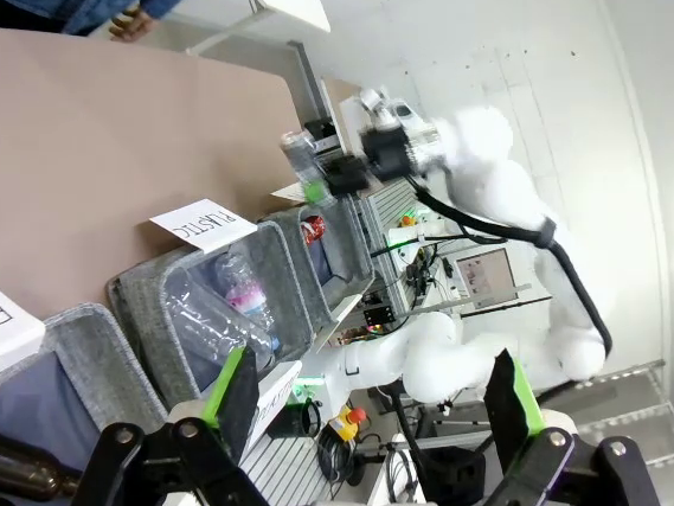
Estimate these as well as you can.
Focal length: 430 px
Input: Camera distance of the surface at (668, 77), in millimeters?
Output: ~2000 millimeters.
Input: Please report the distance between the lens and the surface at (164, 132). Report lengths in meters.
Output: ~0.618 meters.
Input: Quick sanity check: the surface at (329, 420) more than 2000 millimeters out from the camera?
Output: No.
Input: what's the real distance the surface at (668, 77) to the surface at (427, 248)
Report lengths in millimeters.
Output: ~2011 millimeters.
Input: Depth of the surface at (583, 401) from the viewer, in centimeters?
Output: ~339.7 centimeters.
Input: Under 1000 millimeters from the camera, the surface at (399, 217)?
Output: No.
